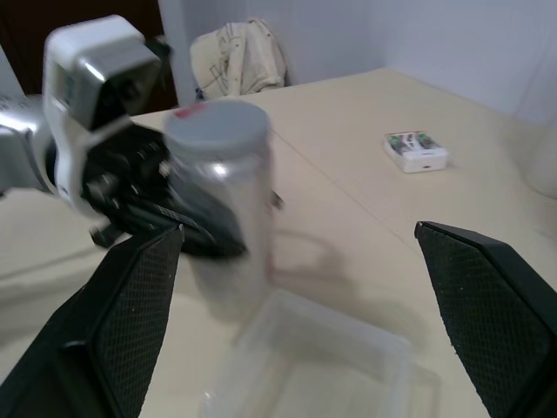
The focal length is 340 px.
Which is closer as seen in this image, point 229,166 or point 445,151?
point 229,166

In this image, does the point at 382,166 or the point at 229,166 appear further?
the point at 382,166

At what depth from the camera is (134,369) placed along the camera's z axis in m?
0.068

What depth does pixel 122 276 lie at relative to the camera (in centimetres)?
6.8

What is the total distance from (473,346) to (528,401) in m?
0.015

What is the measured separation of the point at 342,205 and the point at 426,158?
0.471 feet

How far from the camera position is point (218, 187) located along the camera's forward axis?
0.163 m

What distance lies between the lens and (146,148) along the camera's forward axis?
0.651ft

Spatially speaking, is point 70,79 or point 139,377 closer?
point 139,377

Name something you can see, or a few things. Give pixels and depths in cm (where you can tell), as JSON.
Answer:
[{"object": "jar", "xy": [223, 201], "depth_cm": 16.7}, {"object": "clear shallow box", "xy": [322, 365]}]

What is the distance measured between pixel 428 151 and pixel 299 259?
9.86 inches

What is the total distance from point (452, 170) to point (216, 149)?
409mm

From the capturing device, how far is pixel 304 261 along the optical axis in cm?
33.8

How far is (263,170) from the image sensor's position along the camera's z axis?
0.173m

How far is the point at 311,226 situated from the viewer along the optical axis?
14.89 inches

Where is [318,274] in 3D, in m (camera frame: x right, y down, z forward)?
(0.045, 0.063, 0.324)

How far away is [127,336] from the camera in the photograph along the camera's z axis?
6.6 cm

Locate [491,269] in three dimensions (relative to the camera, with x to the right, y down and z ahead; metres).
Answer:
(0.045, 0.012, 0.069)
